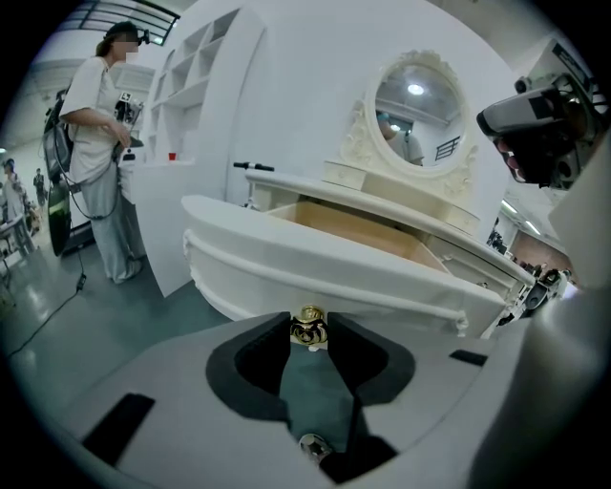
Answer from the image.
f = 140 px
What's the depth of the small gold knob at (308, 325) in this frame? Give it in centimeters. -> I'd estimate 9.5 cm.
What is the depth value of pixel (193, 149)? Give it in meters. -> I'd estimate 0.615 m.
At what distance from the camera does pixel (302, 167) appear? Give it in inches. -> Roughly 27.7 in.
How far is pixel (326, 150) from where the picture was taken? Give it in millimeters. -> About 639 mm from the camera.
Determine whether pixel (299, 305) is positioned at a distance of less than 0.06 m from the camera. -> No.
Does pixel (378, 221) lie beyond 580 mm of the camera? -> No.
